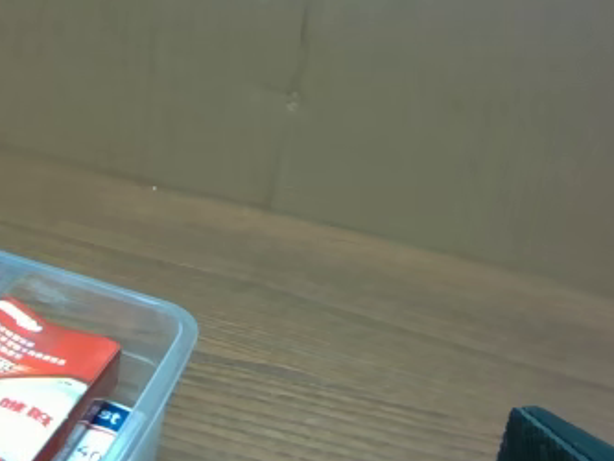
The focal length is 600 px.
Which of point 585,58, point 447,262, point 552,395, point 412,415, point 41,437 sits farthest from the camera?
point 447,262

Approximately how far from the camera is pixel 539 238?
62.7 centimetres

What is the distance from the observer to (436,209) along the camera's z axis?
628 mm

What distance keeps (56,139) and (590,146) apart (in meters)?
0.54

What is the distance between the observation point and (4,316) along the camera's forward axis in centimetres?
27.0

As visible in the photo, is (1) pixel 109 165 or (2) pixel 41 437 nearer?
(2) pixel 41 437

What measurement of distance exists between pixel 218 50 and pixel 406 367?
0.35 meters

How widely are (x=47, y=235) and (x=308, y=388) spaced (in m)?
0.27

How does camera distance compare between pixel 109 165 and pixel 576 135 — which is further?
pixel 109 165

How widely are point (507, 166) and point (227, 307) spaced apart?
30.8 centimetres

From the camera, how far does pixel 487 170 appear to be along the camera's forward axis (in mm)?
607

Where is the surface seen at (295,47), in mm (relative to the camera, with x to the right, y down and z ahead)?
(-12, -177, 580)

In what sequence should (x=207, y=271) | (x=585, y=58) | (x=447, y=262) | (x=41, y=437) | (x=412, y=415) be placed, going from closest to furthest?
1. (x=41, y=437)
2. (x=412, y=415)
3. (x=207, y=271)
4. (x=585, y=58)
5. (x=447, y=262)

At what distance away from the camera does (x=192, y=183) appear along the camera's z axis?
651 mm

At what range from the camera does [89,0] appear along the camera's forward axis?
1.910 ft

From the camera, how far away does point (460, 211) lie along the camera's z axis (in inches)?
24.66

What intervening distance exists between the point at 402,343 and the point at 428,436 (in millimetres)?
96

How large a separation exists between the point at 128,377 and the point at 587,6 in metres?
0.48

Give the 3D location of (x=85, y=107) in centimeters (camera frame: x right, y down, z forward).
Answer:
(-24.4, -13.6, 63.0)

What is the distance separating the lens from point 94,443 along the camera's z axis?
10.40 inches

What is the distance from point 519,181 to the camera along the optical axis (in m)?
0.61

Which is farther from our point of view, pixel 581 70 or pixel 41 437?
pixel 581 70

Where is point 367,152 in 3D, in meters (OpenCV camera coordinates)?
(0.058, -0.078, 0.614)
